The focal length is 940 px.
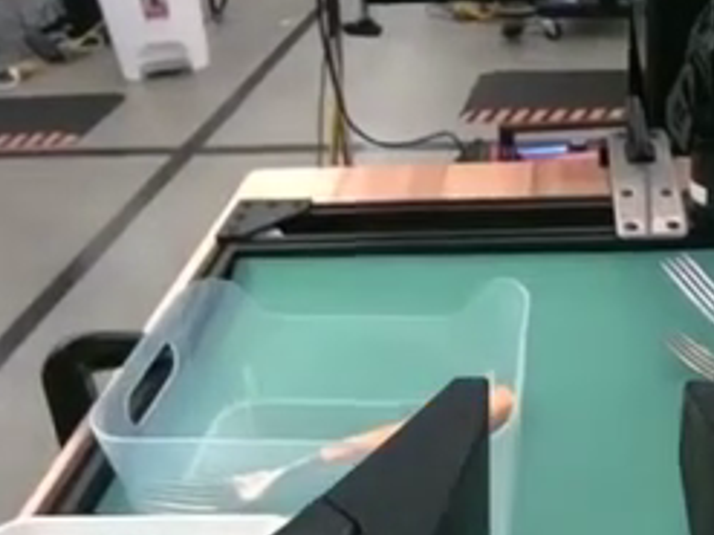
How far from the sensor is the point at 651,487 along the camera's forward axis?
1.475 feet

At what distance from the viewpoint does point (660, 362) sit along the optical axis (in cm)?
53.2

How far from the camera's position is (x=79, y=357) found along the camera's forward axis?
23.02 inches

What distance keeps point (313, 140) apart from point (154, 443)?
9.000 feet

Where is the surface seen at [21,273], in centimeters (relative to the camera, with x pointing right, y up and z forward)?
(-85.7, -1.4, 259.7)

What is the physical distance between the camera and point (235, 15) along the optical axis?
442.5 cm

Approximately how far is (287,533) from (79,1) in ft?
14.29

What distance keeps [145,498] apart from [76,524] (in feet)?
0.20

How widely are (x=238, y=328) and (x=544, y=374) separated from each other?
0.18 metres

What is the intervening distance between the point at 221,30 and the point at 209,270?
12.187 ft

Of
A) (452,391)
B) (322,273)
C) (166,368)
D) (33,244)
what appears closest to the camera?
(452,391)

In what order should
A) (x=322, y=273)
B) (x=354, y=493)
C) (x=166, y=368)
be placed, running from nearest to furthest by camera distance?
(x=354, y=493) < (x=166, y=368) < (x=322, y=273)

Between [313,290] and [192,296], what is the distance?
133mm

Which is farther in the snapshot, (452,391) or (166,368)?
(166,368)

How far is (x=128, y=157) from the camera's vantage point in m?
3.16

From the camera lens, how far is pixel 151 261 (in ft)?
8.39

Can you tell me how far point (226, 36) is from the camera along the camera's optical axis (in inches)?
164.44

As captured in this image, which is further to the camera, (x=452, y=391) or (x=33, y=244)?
(x=33, y=244)

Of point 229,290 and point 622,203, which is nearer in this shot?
point 229,290

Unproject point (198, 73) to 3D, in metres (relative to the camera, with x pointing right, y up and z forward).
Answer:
(-0.601, 0.757, 3.777)

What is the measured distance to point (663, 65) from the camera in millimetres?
873

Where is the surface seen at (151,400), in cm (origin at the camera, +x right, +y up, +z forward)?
(-9.8, -6.5, 48.0)

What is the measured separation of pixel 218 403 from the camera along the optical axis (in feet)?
1.75
